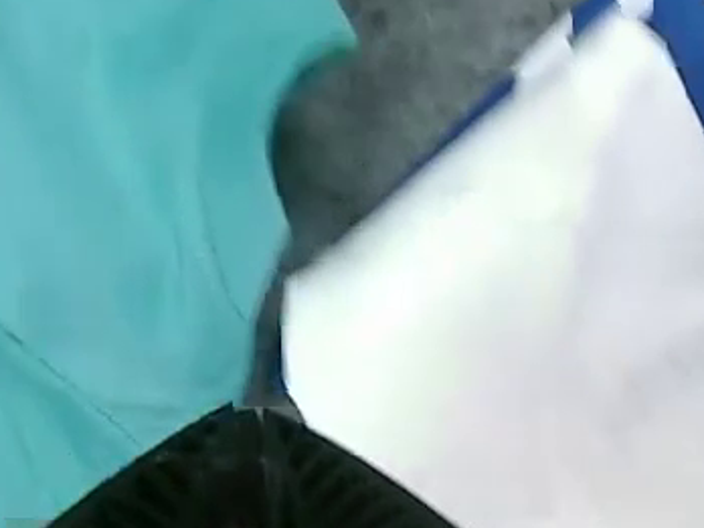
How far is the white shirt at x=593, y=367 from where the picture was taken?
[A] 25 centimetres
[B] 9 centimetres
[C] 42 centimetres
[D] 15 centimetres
[A]
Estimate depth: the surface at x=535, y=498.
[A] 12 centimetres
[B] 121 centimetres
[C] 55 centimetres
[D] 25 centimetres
[D]
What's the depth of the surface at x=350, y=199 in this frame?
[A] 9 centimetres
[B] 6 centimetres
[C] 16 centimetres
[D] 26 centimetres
[D]
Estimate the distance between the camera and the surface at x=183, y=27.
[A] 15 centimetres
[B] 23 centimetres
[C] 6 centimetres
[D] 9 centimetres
[B]
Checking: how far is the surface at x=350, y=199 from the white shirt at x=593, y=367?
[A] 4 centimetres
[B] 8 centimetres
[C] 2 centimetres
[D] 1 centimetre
[B]
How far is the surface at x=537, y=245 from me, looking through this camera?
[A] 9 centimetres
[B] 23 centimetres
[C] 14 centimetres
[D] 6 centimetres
[B]
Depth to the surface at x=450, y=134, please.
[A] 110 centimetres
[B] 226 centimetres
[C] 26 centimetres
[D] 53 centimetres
[C]
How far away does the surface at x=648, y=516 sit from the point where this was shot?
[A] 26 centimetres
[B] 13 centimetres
[A]
